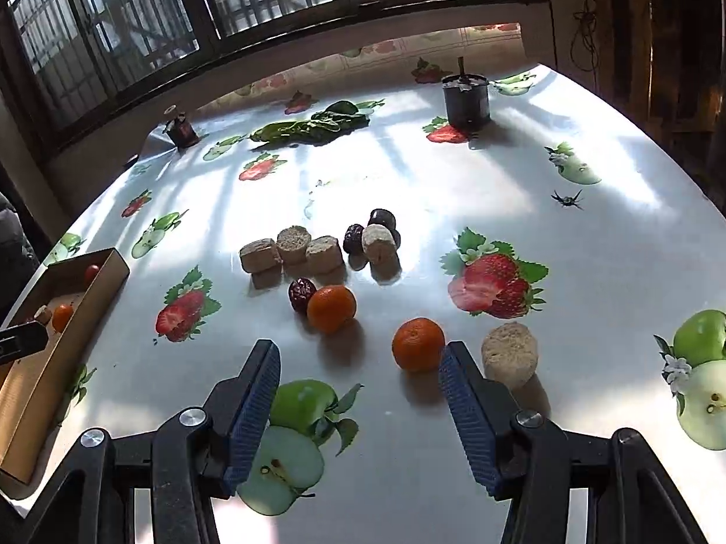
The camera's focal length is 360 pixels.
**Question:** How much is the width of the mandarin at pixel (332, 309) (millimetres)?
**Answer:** 35

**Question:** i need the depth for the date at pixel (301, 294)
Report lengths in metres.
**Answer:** 0.254

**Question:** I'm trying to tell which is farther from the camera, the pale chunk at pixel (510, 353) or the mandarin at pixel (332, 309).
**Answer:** mandarin

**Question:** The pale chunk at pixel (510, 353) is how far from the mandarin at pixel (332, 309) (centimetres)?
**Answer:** 11.4

